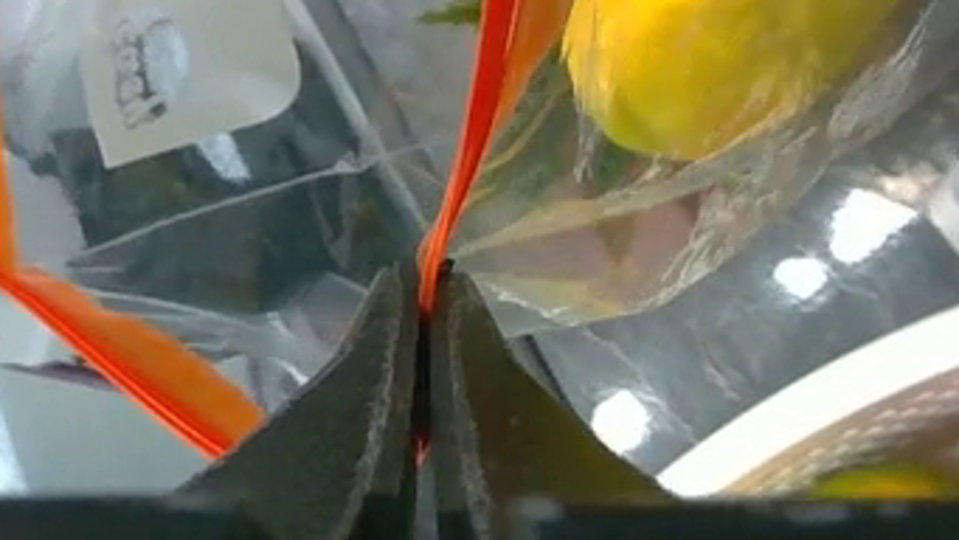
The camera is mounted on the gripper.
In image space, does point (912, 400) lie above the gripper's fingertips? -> no
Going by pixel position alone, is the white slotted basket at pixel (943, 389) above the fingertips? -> no
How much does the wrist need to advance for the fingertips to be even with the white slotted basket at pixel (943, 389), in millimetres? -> 38
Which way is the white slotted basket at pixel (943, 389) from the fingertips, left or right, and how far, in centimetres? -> right by 11.7
